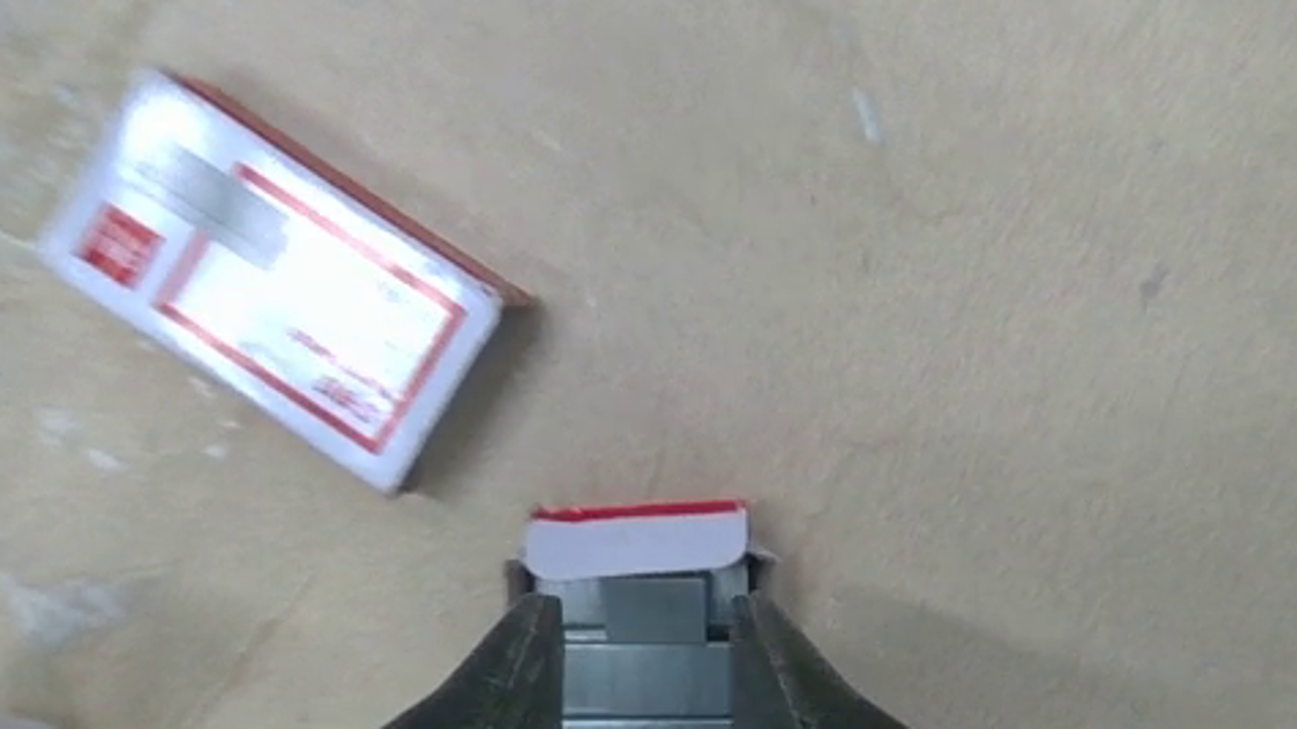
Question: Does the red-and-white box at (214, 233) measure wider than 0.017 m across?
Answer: Yes

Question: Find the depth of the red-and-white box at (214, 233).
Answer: 18.5 cm

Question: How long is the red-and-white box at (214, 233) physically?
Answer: 6.8 cm

